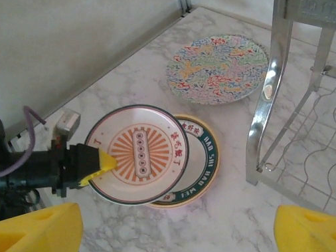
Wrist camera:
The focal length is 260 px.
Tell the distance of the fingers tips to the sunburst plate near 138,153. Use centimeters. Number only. 36.2
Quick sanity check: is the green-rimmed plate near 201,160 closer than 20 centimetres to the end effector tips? No
